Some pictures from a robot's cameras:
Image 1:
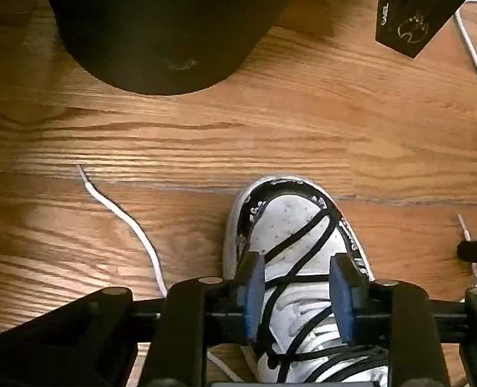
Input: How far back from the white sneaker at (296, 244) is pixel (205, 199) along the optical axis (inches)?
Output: 2.6 inches.
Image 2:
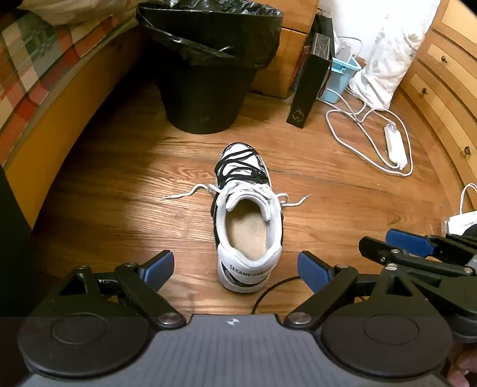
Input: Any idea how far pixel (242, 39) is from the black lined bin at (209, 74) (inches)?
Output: 3.7 inches.
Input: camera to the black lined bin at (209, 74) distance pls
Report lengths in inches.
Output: 14.2 inches.
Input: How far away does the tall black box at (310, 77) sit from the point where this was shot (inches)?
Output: 18.4 inches.
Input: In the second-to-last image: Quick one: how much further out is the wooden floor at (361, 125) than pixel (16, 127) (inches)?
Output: 3.5 inches.
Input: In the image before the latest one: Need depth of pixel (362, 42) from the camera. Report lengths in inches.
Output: 17.8 inches.
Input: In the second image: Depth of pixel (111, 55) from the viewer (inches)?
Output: 14.5 inches.
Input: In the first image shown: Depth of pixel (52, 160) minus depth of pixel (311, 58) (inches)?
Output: -4.1 inches.
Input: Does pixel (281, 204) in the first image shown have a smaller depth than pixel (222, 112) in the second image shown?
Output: Yep.
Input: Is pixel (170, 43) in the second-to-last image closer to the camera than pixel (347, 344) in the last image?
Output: Nope.
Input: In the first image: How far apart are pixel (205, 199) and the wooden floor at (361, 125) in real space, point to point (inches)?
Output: 6.8 inches.
